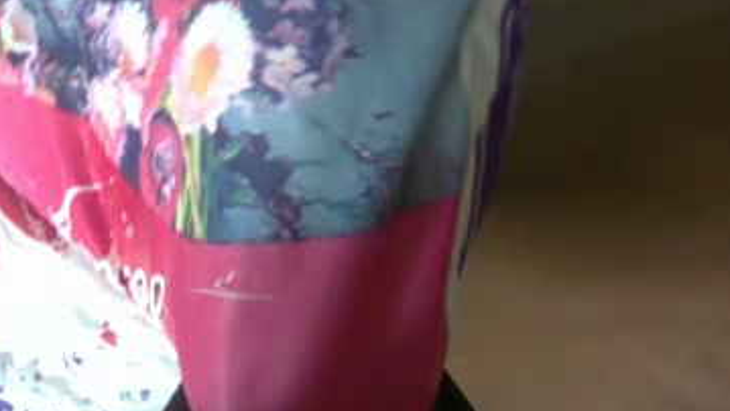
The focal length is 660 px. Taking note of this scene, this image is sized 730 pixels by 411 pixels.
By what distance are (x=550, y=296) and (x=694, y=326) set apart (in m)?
0.043

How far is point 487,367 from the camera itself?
9.52 inches

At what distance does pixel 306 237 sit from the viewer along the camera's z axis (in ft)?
0.185

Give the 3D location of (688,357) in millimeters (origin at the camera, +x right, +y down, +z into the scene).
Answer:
(94, 44, 207)

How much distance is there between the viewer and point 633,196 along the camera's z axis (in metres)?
0.223

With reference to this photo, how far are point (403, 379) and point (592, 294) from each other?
177mm

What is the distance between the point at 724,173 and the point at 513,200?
6.7 centimetres

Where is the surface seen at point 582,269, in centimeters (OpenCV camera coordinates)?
(7.1, 2.1, 22.9)

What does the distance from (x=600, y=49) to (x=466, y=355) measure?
0.388 feet

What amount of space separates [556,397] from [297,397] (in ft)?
0.611

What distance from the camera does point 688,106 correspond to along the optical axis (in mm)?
218

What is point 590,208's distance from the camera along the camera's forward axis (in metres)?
0.231

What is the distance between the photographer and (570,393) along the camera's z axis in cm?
22.4

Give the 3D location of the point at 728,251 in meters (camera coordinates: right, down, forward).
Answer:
(0.106, 0.013, 0.205)

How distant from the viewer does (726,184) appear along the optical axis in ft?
0.684

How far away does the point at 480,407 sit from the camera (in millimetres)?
240

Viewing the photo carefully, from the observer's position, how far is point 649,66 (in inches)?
8.93
